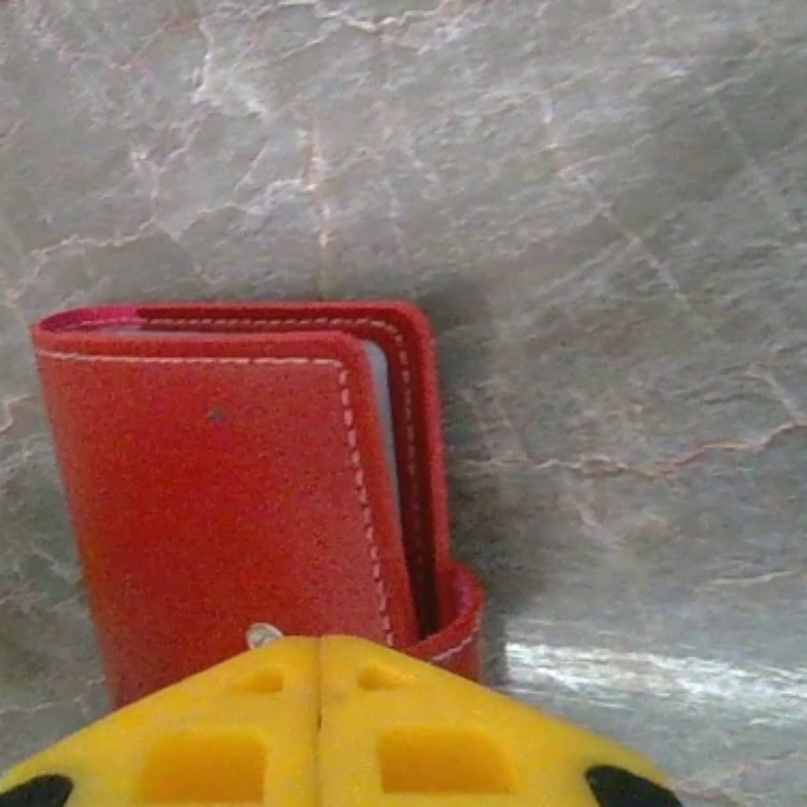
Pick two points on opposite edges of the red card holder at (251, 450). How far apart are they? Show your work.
Actual size ≈ 5.2 cm
Opposite edges: (245, 304), (268, 625)
Size in pixels = sqrt((268 - 245)^2 + (625 - 304)^2) = 322 px
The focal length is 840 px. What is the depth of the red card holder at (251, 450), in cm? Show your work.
Distance from the camera = focal length * actual size / size in pixels = 840 * 5.2 / 322 = 13.6 cm
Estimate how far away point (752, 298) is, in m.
0.112
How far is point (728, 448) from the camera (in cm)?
11.8
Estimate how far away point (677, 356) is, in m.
0.118
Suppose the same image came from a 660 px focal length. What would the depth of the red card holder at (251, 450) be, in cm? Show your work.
Distance from the camera = focal length * actual size / size in pixels = 660 * 5.2 / 322 = 10.7 cm
